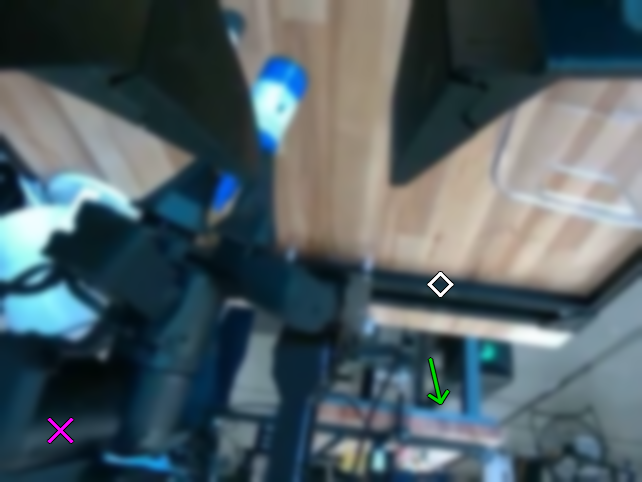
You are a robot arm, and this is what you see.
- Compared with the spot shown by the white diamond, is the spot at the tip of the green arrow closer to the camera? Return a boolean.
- false
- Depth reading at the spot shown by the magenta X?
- roughly 21.7 cm
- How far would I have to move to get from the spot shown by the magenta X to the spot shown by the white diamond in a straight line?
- roughly 48.4 cm
